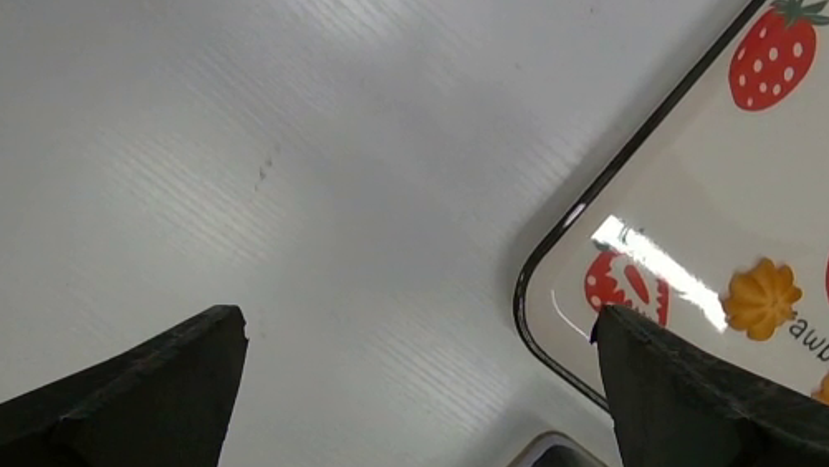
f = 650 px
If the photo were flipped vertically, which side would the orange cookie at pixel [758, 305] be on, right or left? Right.
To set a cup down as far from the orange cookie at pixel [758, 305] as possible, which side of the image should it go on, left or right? Left.
